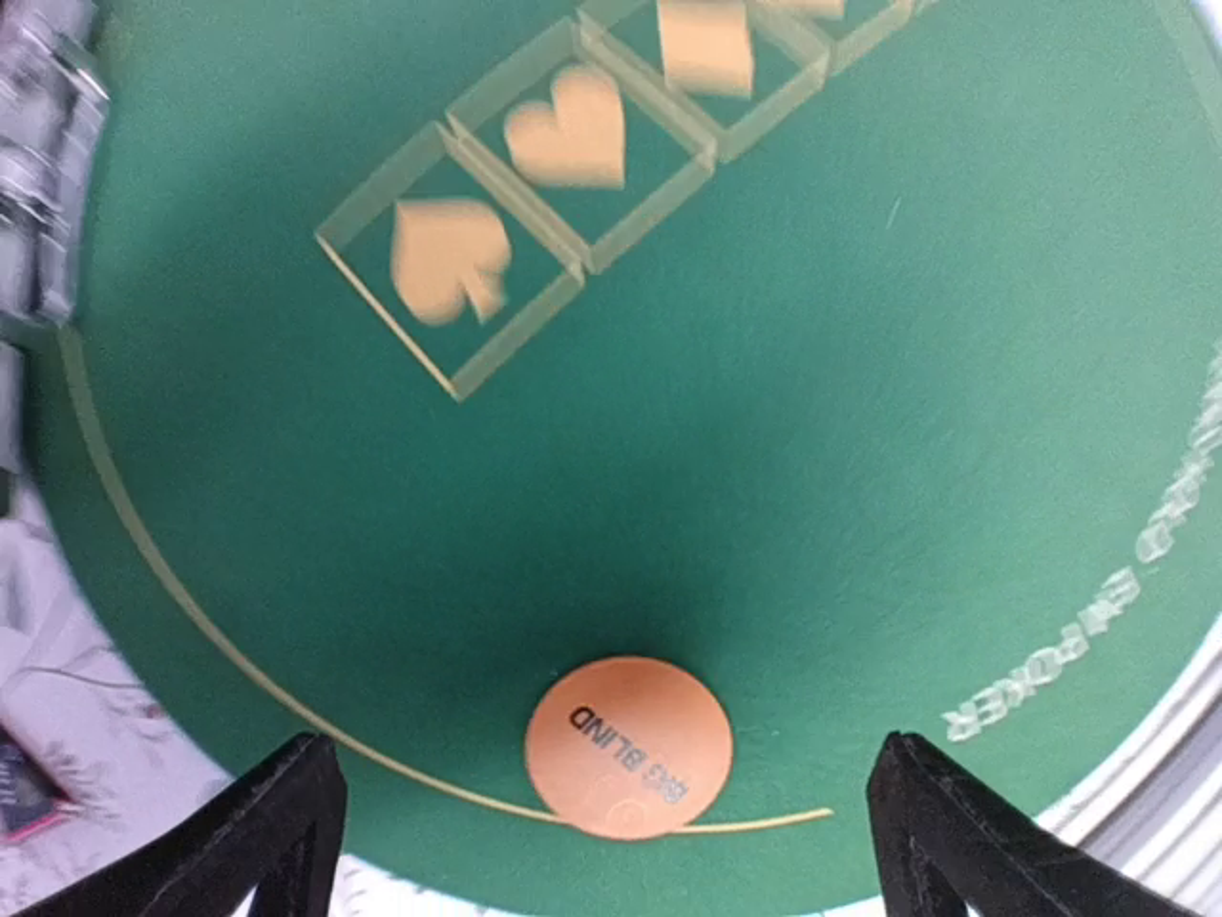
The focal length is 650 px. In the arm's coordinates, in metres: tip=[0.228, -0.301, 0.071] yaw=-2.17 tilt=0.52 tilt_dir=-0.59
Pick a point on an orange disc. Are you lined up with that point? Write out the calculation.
Orange disc: pixel (631, 744)
Where the gripper would land: (610, 689)
Offset right in the image ≈ 0.005 m
Offset up in the image ≈ -0.014 m
Image right, in the arm's axes = (cos(yaw), sin(yaw)) = (cos(-2.17), sin(-2.17)) = (-0.564, -0.826)
Image up, in the arm's axes = (-sin(yaw), cos(yaw)) = (0.826, -0.564)
Move = offset right × image right + offset up × image up = 0.005 × (-0.564, -0.826) + (-0.014) × (0.826, -0.564) = (-0.014, 0.004) m
Target = tip + move = (0.228, -0.301) + (-0.014, 0.004) = (0.214, -0.297) m
Distance to move = √((-0.014)² + 0.004²) = 0.015 m
Lined up (within 0.02 m)? 0.015 < 0.02, so yes
